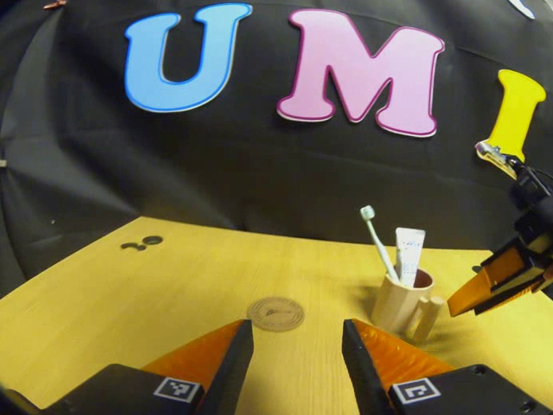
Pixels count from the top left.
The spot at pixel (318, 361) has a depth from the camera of 27.1 cm.
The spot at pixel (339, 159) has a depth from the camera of 55.4 cm.
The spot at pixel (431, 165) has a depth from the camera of 52.5 cm.
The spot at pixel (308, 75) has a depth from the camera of 47.0 cm.
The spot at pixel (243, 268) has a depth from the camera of 51.1 cm.
